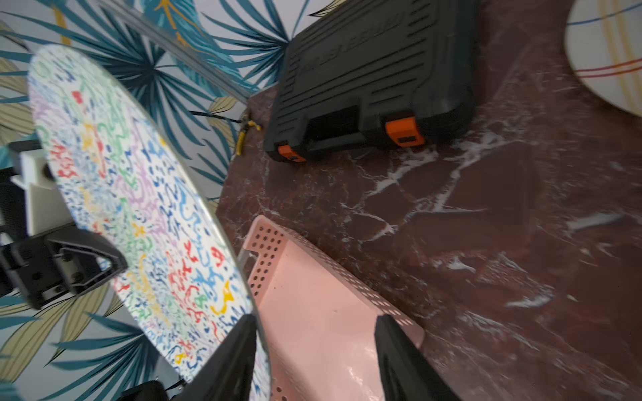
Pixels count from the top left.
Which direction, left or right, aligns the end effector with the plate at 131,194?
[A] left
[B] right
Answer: [A]
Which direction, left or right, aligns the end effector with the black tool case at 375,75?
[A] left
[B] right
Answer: [B]
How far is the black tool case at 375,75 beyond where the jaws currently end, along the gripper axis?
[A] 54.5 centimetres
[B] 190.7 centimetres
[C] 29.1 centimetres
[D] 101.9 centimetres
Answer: [C]
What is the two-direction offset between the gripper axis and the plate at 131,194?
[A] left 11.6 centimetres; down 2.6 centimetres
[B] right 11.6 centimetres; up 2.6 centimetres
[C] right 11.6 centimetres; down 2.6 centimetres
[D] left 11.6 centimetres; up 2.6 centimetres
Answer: [D]
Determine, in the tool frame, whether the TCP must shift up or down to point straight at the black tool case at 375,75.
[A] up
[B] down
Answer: [A]
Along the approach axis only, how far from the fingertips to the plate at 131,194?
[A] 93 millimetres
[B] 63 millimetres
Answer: [B]
